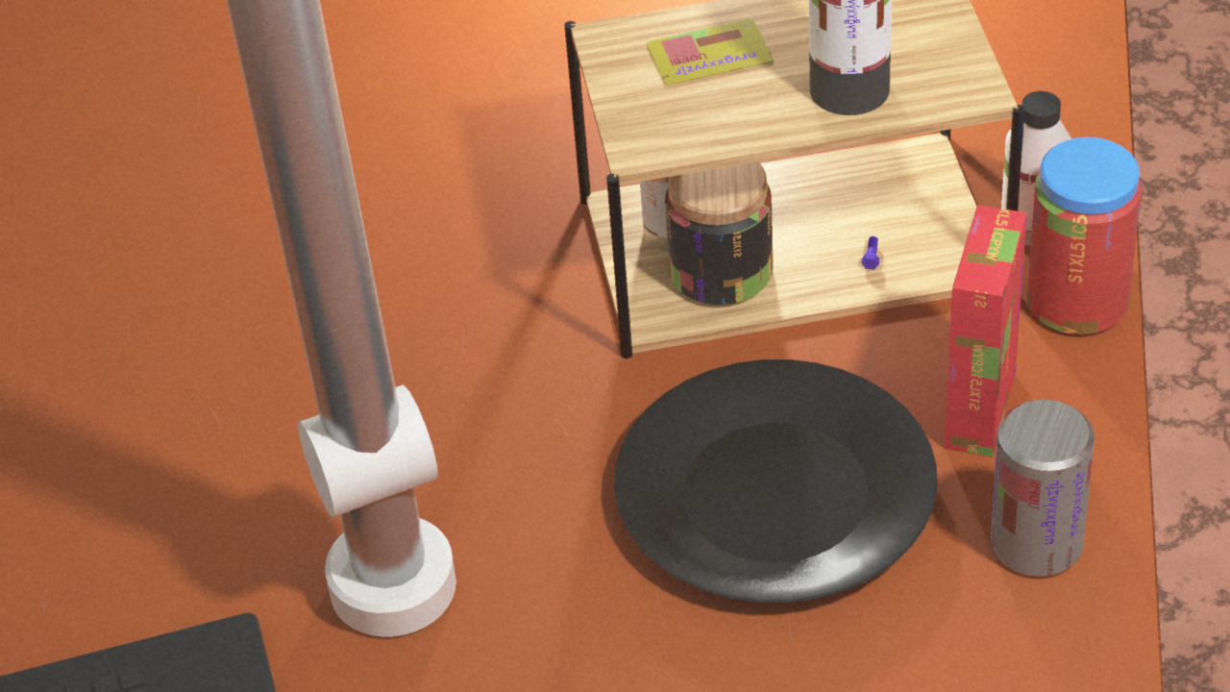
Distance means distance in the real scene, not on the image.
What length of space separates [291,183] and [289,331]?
0.498m

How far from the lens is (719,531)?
1.942 metres

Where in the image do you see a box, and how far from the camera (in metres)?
(984, 329), 1.889 metres

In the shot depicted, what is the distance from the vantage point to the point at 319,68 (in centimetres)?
158.7

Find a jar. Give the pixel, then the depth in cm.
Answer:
[1083,235], 198.2 cm

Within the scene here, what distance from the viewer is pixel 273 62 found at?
156.9cm

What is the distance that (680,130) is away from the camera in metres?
1.976

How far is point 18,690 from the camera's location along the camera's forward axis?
73.56 inches

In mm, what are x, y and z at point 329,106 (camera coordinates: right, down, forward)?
(-172, -144, 1608)

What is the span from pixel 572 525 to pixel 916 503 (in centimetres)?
25.2

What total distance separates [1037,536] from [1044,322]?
254mm

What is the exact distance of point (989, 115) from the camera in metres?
1.970

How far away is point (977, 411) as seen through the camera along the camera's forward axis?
6.402 feet

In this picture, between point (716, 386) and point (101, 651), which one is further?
point (716, 386)

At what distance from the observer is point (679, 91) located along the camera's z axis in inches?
78.98

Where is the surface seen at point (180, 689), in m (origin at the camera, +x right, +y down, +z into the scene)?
(-0.303, 0.240, 1.861)

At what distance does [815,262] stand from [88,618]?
0.632 m

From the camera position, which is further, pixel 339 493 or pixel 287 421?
pixel 287 421
